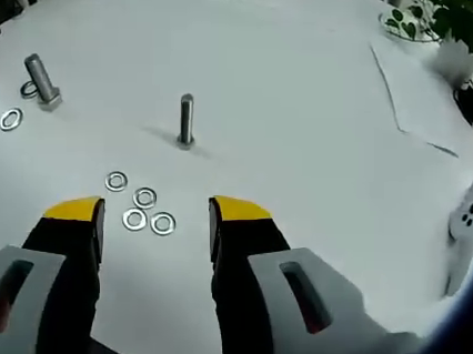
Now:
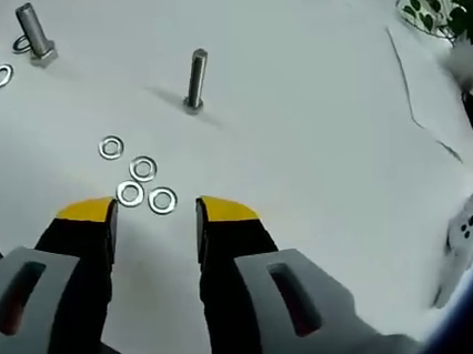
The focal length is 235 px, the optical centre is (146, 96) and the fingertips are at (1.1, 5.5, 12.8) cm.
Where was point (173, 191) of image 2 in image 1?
[172, 215]
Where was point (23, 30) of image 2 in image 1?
[31, 77]
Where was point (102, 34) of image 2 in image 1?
[102, 80]
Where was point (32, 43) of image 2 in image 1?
[40, 90]
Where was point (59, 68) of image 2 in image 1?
[63, 111]
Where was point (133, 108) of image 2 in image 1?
[133, 146]
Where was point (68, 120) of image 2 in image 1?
[75, 159]
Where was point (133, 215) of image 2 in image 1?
[138, 237]
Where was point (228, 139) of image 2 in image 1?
[218, 168]
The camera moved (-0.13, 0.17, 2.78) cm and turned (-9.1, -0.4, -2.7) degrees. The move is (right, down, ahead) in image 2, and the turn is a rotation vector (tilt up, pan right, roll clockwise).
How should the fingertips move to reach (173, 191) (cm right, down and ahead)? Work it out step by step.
Same point in image 1: (172, 215)
Lens distortion: too large to triangulate
Estimated depth ~ 15.0 cm
Right of the camera ~ 1.8 cm
Down from the camera ~ 6.5 cm
From the fingertips = (right, down, depth) - fingertips = (1.8, 6.5, 15.0) - (1.1, 5.5, 12.8) = (0.7, 1.0, 2.2) cm
Is that point where the fingertips would close? no
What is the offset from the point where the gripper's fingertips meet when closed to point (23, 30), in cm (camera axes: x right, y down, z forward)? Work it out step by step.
Same point in image 1: (31, 77)
Lens distortion: too large to triangulate
Estimated depth ~ 20.4 cm
Right of the camera ~ -12.2 cm
Down from the camera ~ -6.5 cm
From the fingertips = (right, down, depth) - fingertips = (-12.2, -6.5, 20.4) - (1.1, 5.5, 12.8) = (-13.3, -12.0, 7.6) cm
Is that point where the fingertips would close? no
